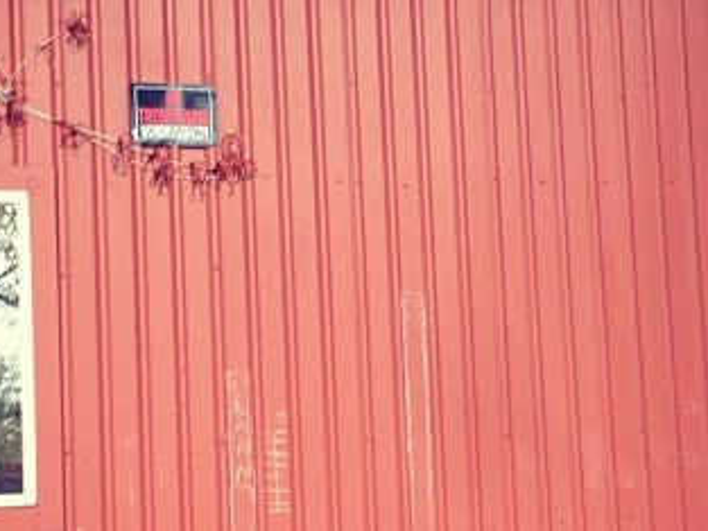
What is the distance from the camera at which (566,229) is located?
895 centimetres

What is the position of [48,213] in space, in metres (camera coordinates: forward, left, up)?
(8.05, 1.34, 0.23)

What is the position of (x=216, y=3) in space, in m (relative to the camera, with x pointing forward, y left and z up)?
(8.47, 0.64, 1.21)

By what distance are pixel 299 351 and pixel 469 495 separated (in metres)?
1.06

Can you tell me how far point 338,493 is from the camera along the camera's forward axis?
838 centimetres

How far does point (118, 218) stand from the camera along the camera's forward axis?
816cm

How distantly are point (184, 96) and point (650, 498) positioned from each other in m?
2.97

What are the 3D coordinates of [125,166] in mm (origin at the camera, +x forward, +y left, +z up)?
(8148, 1015, 442)

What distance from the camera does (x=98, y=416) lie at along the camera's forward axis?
8015 mm

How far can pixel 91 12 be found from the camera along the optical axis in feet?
27.0

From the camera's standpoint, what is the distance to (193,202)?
27.2ft

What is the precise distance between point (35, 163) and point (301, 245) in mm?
1281

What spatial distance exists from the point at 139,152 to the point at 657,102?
2.69 meters

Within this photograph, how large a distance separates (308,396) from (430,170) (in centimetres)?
125

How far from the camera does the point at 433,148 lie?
8.77 metres

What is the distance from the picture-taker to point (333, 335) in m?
8.48

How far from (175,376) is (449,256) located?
1457mm

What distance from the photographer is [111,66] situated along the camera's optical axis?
8.24m
